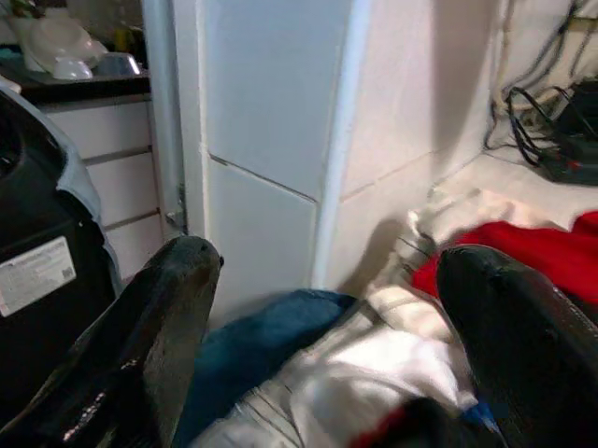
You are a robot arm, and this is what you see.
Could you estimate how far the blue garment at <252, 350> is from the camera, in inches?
9.7
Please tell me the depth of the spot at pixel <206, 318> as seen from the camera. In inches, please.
3.7
